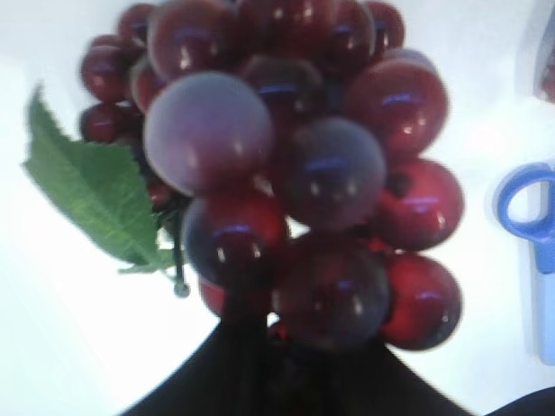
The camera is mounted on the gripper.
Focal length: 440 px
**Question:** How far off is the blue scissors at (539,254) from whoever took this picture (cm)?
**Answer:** Approx. 21.3 cm

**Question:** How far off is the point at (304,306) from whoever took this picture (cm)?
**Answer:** Approx. 8.4 cm

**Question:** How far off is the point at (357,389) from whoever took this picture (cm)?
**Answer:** Approx. 7.1 cm

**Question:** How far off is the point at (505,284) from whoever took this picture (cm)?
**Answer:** Approx. 23.0 cm

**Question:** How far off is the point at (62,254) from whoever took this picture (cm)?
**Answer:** Approx. 23.1 cm

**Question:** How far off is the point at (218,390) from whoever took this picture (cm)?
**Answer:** Approx. 7.1 cm

